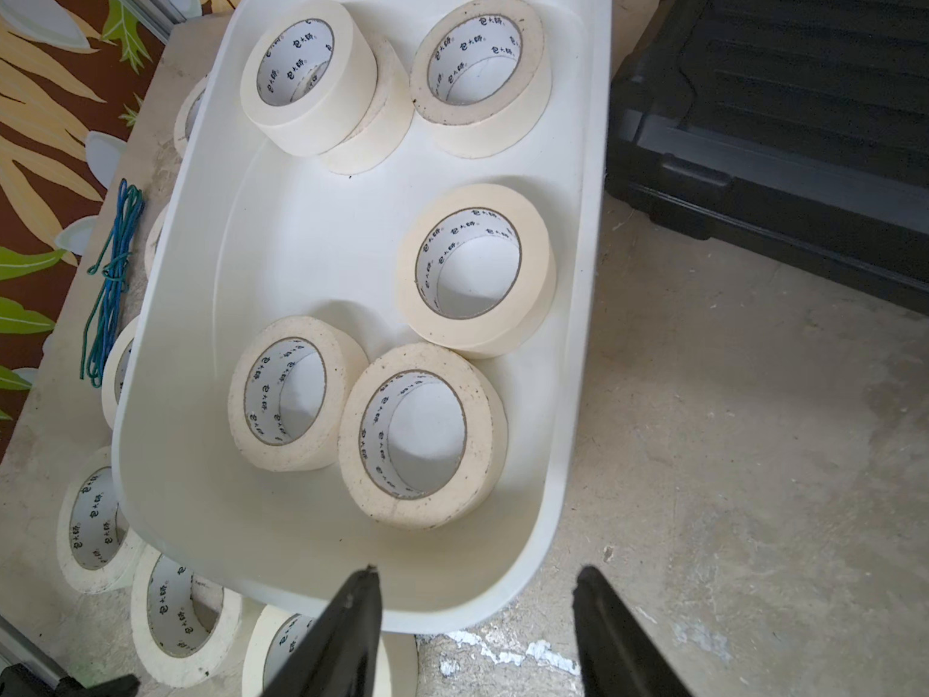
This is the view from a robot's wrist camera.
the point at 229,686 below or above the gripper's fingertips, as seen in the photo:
below
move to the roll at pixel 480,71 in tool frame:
5 millimetres right, 142 millimetres up, 373 millimetres forward
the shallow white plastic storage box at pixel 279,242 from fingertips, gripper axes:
191 millimetres left, 7 millimetres up, 339 millimetres forward
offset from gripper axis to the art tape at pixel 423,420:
38 millimetres left, 90 millimetres down
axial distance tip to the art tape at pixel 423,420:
198 millimetres
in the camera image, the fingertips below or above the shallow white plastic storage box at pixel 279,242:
below
